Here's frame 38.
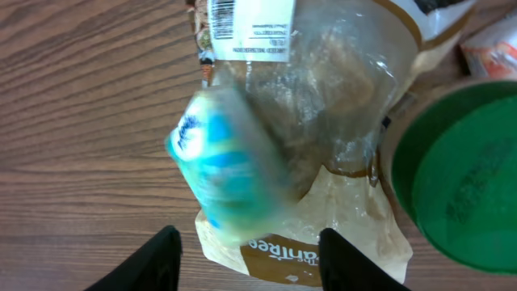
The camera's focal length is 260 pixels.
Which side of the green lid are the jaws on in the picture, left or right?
Left.
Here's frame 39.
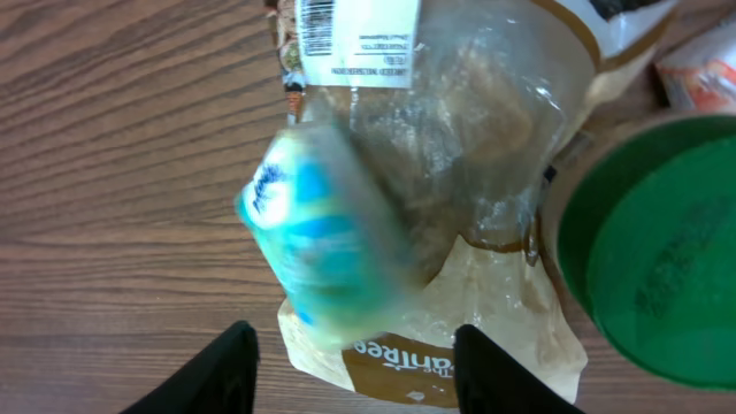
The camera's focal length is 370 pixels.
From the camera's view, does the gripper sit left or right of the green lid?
Left.
